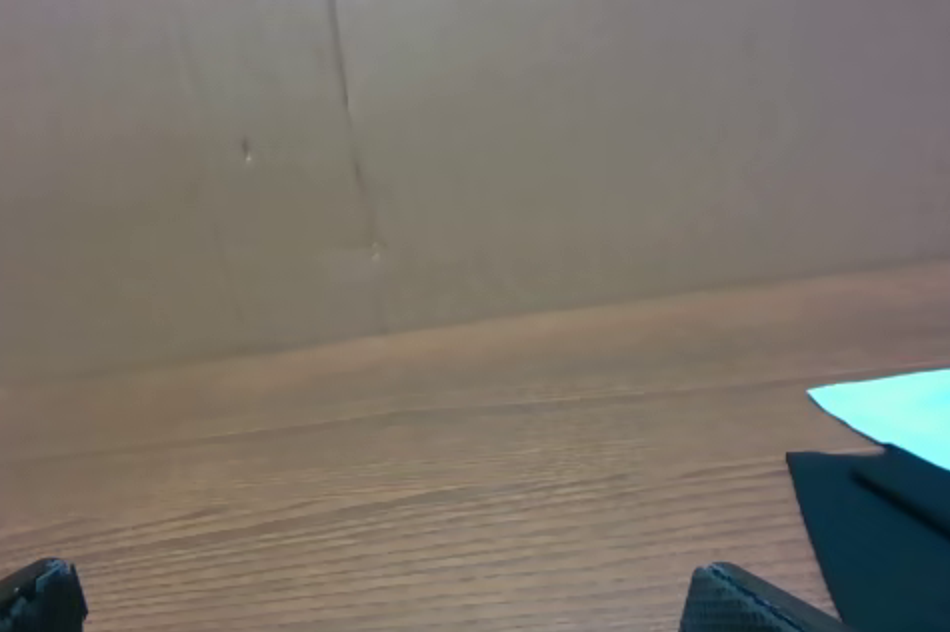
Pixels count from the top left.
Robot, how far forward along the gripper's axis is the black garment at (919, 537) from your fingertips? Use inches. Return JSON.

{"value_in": 6.6}

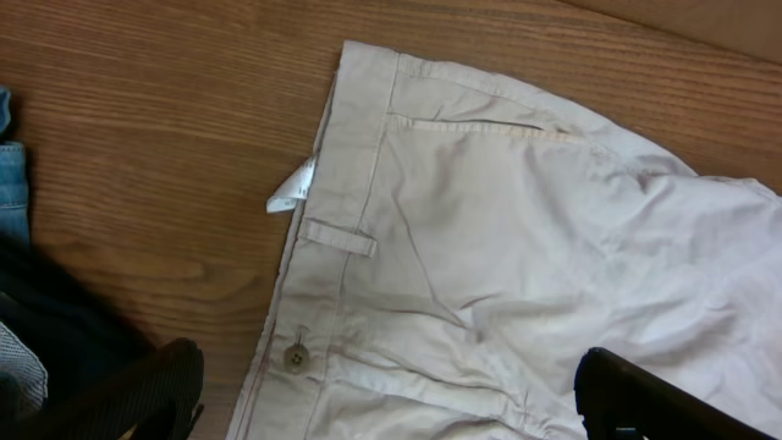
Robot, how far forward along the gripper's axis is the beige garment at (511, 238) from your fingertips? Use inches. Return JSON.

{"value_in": 7.8}

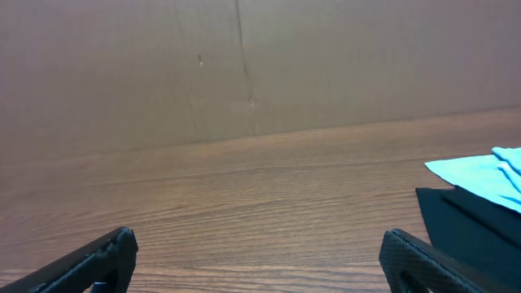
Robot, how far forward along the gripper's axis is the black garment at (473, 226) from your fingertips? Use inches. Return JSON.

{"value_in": 6.4}

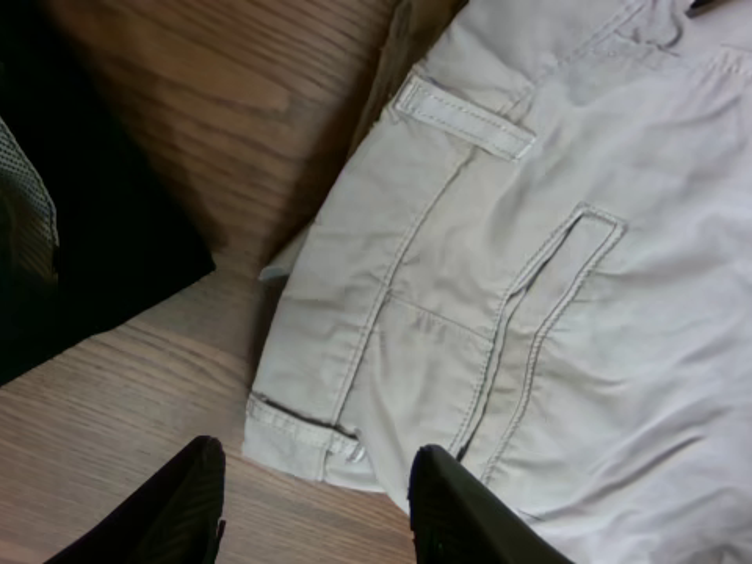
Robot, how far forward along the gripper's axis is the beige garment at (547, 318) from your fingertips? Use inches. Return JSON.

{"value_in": 4.6}

